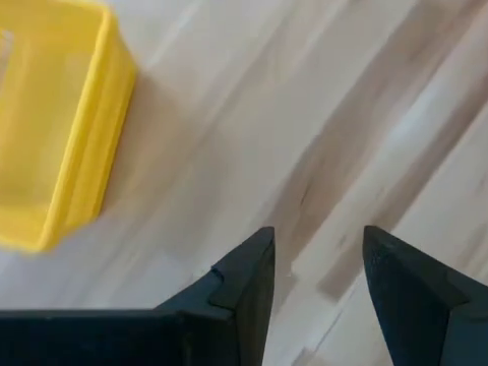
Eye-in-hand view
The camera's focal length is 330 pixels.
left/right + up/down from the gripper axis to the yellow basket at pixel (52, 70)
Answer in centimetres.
left by 19.8, then up by 5.3

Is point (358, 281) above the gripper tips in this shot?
no

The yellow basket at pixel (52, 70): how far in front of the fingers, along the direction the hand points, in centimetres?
17.0

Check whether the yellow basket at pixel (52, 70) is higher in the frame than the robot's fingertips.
yes

